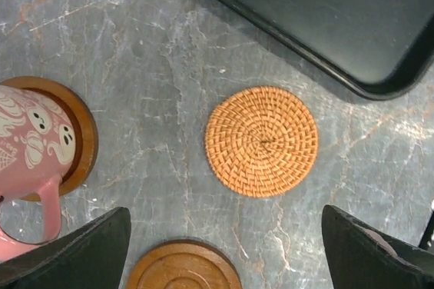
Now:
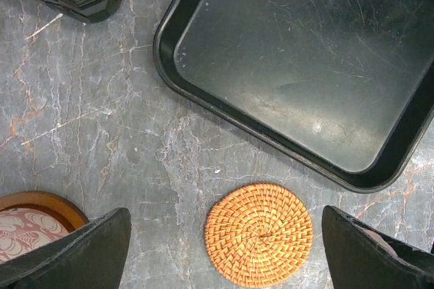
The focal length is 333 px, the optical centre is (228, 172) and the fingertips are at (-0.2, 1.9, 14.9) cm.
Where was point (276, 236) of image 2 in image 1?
[279, 143]
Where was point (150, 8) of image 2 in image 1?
out of view
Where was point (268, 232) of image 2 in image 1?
[270, 138]
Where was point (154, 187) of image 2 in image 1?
[156, 83]
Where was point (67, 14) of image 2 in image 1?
out of view
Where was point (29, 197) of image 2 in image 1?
[34, 82]
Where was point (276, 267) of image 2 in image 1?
[277, 176]
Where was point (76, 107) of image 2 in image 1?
out of view
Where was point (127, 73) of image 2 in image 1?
out of view
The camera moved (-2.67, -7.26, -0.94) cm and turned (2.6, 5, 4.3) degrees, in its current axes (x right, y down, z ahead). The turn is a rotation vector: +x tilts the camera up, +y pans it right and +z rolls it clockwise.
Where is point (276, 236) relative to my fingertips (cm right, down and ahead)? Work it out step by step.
In image 1: (279, 143)
Lens distortion: small
Without the rotation = (279, 143) rotated by (-2.6, -5, -4.3) degrees = (248, 156)
Disparity in y = 156 - 236 = -80 px
Pixels from centre = 156 - 172 = -16 px
Depth = (focal length * move down - pixels from centre * move ahead) / disparity = (333 * (-7.26) - (-16) * (-0.94)) / (-80) = (-2417.58 - 15.04) / (-80) = -2432.62 / (-80) = 30.4 cm
Right of the camera = (x - centre x) * depth / focal length = (276 - 228) * 30.4 / 333 = 4.4 cm
Down from the camera = (y - centre y) * depth / focal length = (236 - 172) * 30.4 / 333 = 5.8 cm
Offset = (right, down, depth) - fingertips = (4.4, 5.8, 30.4) - (-0.2, 1.9, 14.9) = (4.6, 3.9, 15.5) cm
Would the fingertips close on that exact spot? no
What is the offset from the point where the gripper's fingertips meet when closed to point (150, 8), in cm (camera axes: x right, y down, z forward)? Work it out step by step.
In image 1: out of view, so can't triangulate
Depth: about 28.5 cm
Right of the camera: about -6.7 cm
Down from the camera: about -14.2 cm
Offset = (right, down, depth) - fingertips = (-6.7, -14.2, 28.5) - (-0.2, 1.9, 14.9) = (-6.5, -16.1, 13.6) cm
Would the fingertips close on that exact spot? no
